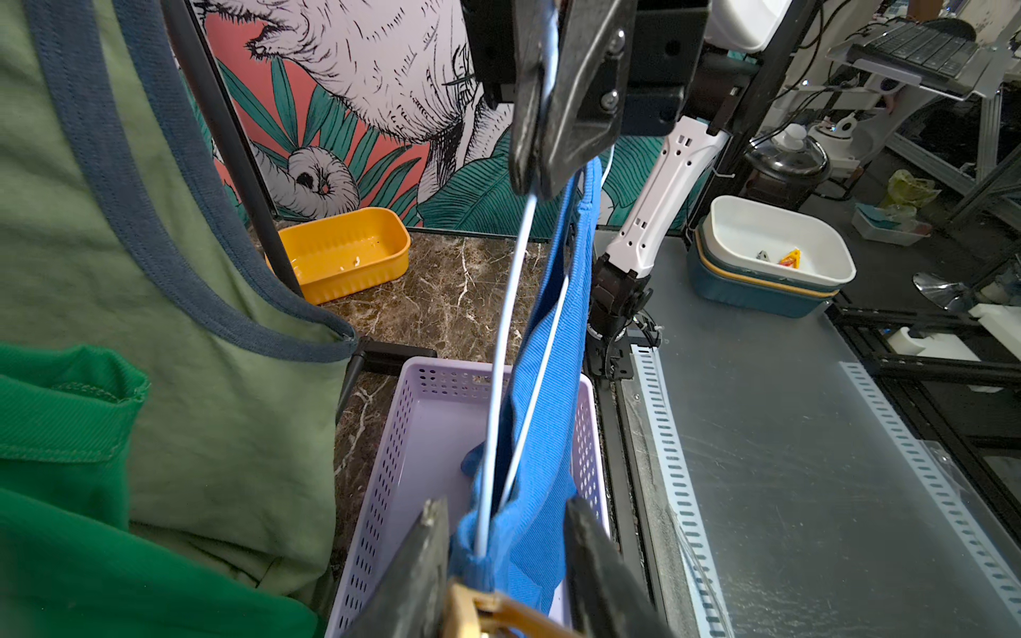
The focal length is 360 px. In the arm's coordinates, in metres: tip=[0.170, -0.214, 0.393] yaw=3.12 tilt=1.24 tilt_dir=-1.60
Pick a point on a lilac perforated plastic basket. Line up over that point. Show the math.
Lilac perforated plastic basket: pixel (434, 428)
Where the gripper would land: (501, 522)
Error right in the picture ≈ -0.089 m
Error up in the picture ≈ 0.213 m
Picture right, in the arm's axes = (cos(yaw), sin(yaw)) = (cos(3.12), sin(3.12)) = (-1.000, 0.022)
Picture up, in the arm's axes = (-sin(yaw), cos(yaw)) = (-0.022, -1.000)
Move = error right × picture right + error up × picture up = -0.089 × (-1.000, 0.022) + 0.213 × (-0.022, -1.000) = (0.084, -0.215) m
New position = tip + move = (0.170, -0.214) + (0.084, -0.215) = (0.254, -0.429) m
Distance to move = √(0.084² + (-0.215)²) = 0.231 m
Lined up to begin with (within 0.02 m)? 0.231 ≥ 0.02, so no
